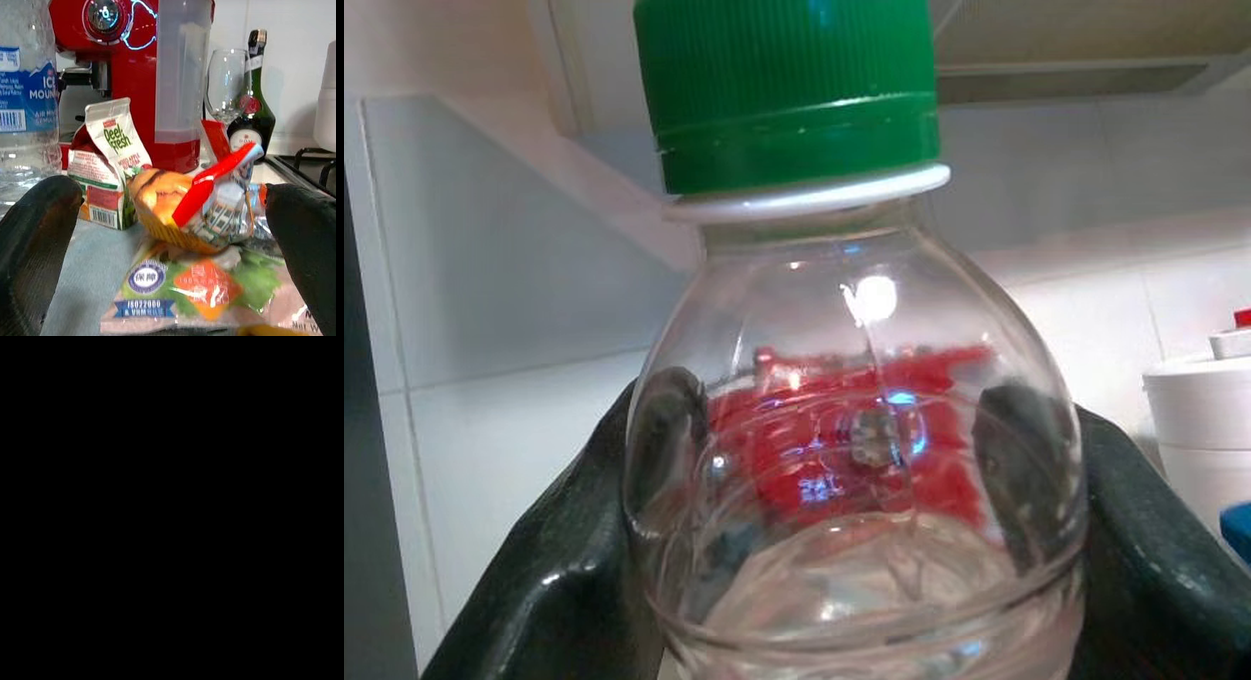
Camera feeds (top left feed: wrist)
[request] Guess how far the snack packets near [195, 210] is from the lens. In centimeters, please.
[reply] 13.2 centimeters
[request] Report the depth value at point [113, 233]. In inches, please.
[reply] 9.5 inches
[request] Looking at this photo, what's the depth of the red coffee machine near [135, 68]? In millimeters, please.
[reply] 403 millimeters
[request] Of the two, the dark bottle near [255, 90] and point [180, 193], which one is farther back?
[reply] the dark bottle near [255, 90]
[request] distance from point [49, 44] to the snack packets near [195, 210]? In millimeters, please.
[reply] 129 millimeters
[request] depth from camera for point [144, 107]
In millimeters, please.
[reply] 412 millimeters
